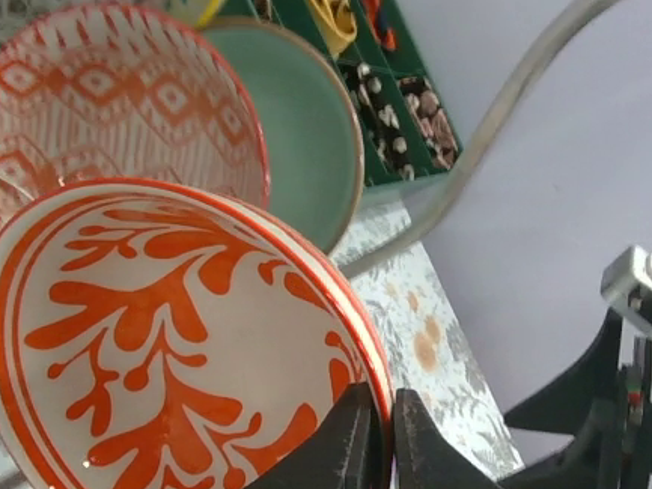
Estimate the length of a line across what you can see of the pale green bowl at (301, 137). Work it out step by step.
Real span ≈ 9.9 cm
Opposite edges: (260, 21), (340, 237)
Apparent span = √((340 - 260)² + (237 - 21)²) = 230 px
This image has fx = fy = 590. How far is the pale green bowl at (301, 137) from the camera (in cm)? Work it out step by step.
Distance from the camera = focal length × real span / apparent span = 590 × 9.9 / 230 = 25.4 cm
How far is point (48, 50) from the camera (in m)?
0.21
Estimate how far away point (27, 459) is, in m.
0.15
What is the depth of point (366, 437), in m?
0.12
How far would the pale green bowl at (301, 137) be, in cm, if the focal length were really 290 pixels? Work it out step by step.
Distance from the camera = focal length × real span / apparent span = 290 × 9.9 / 230 = 12.5 cm
